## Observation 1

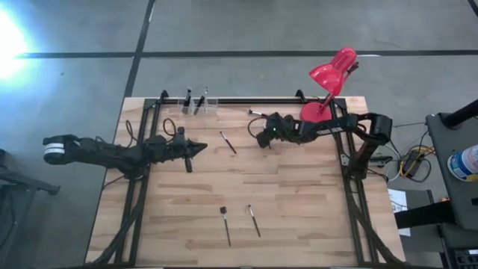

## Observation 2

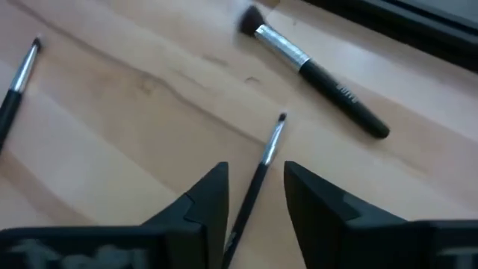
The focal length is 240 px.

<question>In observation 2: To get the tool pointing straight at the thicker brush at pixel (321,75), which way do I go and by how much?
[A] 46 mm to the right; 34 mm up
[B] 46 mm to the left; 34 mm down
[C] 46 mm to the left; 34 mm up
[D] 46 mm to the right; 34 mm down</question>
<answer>A</answer>
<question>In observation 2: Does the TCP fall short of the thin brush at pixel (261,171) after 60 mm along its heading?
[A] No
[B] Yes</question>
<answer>A</answer>
